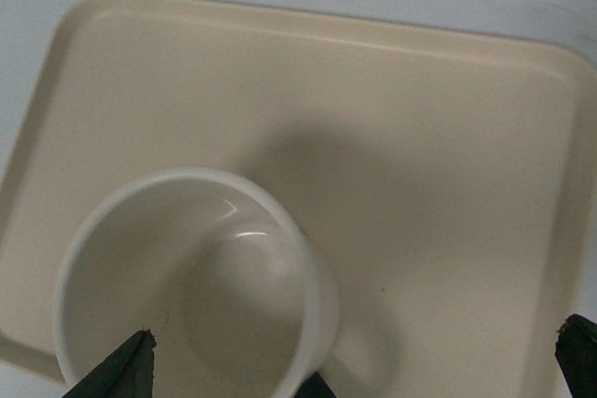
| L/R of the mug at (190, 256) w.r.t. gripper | left |
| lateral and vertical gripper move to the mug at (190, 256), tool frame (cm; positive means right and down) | (-6.1, 7.1) |
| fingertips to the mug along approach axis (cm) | 13.2 |
